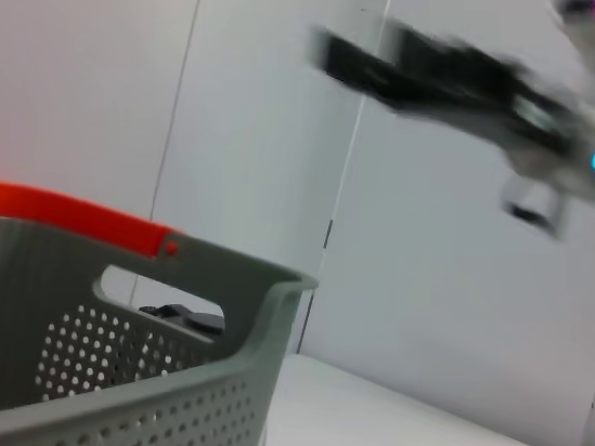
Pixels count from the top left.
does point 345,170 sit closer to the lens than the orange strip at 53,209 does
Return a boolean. false
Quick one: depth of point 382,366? Close to 93.8 cm.
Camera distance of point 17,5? The camera is 46.6 cm from point 17,5.
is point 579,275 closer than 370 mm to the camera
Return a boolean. false
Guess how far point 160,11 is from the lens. The depth is 58.3 cm.
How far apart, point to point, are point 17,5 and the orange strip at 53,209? About 14.4 cm.
